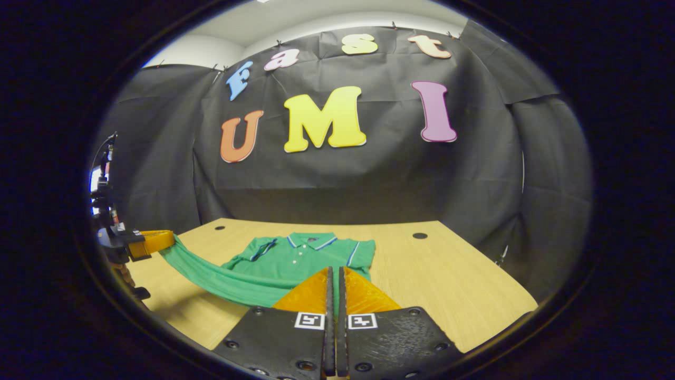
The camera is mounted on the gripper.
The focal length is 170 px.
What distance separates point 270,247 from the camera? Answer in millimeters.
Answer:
I'd estimate 490 millimeters.
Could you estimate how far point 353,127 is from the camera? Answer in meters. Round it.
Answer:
Roughly 0.61 meters from the viewpoint.
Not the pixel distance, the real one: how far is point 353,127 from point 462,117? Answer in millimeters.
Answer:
Straight line: 475 millimeters.
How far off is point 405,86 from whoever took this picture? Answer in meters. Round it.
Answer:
It's roughly 0.54 meters from the lens.
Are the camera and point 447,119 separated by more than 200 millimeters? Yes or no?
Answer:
yes
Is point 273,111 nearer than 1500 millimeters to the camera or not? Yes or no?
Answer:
yes
